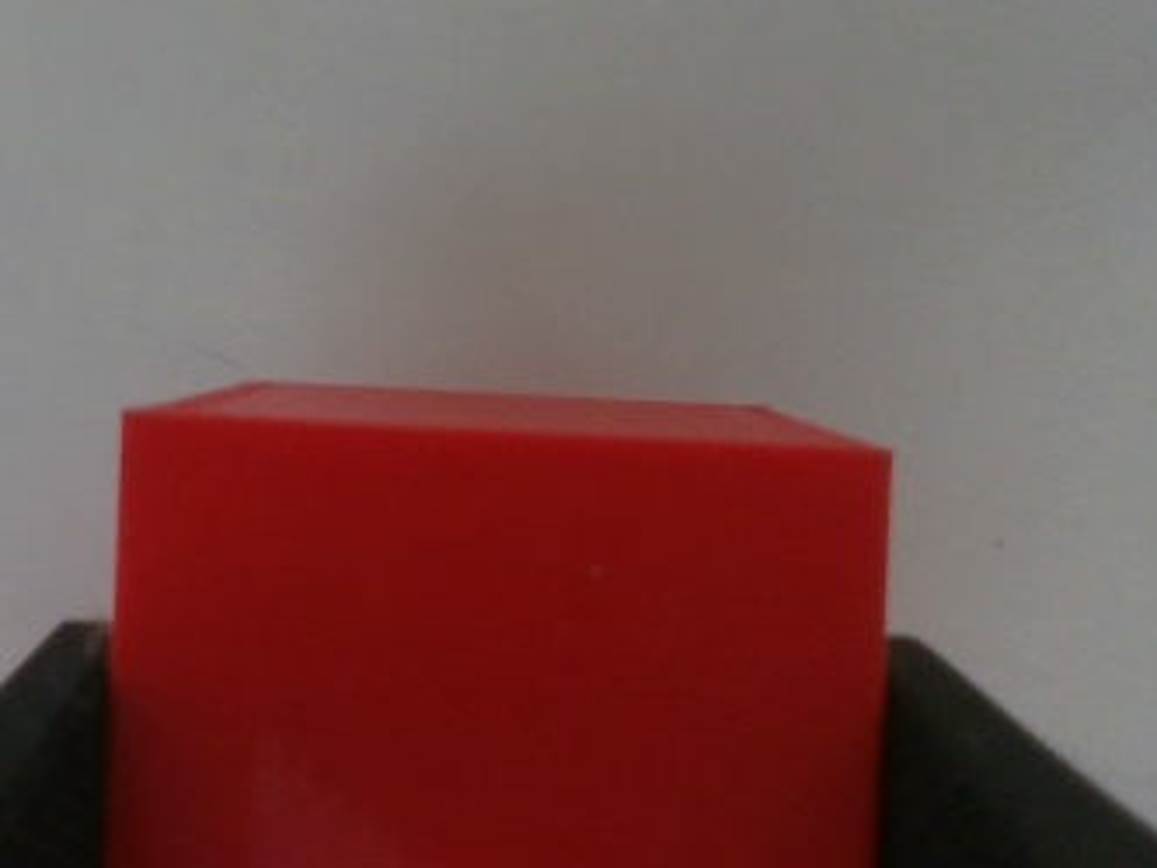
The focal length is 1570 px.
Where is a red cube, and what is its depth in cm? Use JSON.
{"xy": [503, 611], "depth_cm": 10.5}
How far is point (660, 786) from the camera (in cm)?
10.4
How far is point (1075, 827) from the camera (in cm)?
8.8
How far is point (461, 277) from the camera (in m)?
0.17
